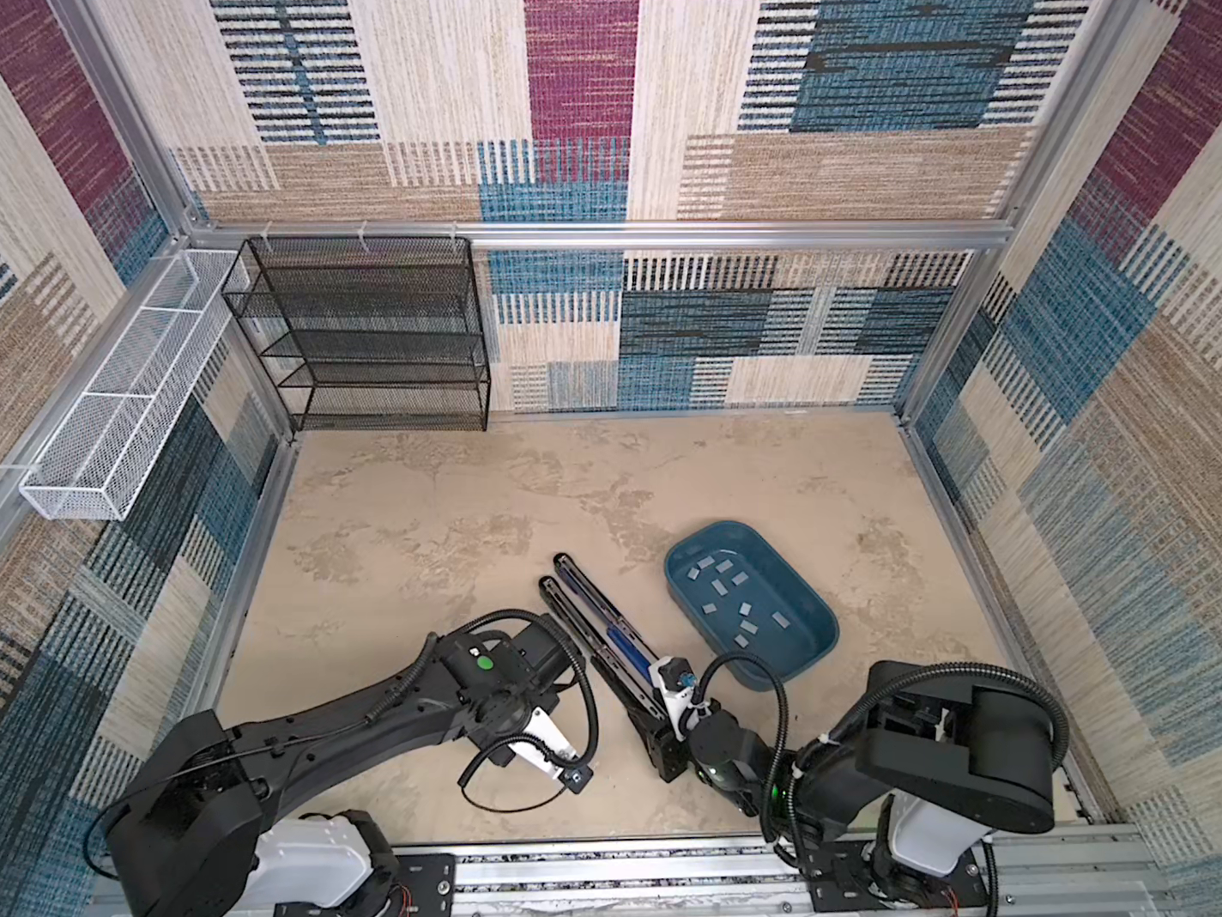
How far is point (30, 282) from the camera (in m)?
0.689
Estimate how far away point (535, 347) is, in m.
1.161
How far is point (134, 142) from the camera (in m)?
0.833
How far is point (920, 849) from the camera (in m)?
0.612
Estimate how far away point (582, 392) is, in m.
1.243
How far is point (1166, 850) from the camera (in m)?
0.749
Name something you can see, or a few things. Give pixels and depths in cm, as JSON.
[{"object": "aluminium mounting rail", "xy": [583, 905], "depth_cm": 74.3}, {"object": "white wire mesh basket", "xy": [86, 468], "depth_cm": 71.2}, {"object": "teal plastic tray", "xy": [743, 592], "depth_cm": 99.3}, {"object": "black wire mesh shelf", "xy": [356, 333], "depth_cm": 112.3}]
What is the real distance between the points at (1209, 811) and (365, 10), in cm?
128.0
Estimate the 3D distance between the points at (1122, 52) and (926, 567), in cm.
70.0
